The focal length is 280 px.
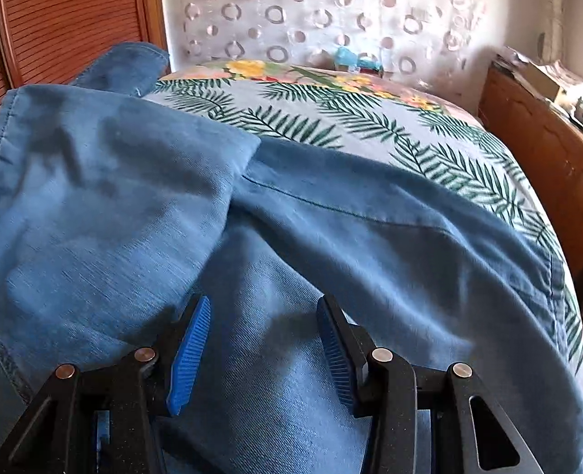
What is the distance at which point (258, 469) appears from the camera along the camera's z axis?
2.74 inches

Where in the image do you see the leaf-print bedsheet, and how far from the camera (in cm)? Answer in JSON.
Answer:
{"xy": [356, 121], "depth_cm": 26.2}

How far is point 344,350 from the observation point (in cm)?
8.2

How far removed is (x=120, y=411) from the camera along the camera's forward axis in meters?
0.047

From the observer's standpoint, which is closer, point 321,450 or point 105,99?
point 321,450

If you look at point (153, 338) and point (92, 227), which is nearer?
point (153, 338)

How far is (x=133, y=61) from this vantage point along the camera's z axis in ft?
0.914

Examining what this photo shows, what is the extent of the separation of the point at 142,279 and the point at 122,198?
0.059 m

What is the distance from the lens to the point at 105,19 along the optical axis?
0.612 m

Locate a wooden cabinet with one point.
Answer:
(546, 157)

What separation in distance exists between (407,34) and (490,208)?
185.5cm

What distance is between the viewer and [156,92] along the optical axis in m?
0.312

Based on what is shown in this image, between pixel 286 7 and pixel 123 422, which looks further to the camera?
pixel 286 7

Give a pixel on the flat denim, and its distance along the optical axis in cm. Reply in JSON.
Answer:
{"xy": [107, 216], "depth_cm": 12.7}

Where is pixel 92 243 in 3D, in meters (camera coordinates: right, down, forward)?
(-0.099, 0.004, 0.113)

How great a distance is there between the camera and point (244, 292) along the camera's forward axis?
113mm

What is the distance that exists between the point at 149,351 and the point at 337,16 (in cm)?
200.2

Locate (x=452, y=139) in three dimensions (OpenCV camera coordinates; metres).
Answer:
(0.183, -0.106, 0.260)

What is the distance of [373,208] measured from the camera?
0.171 metres

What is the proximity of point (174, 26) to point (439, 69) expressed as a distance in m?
1.934
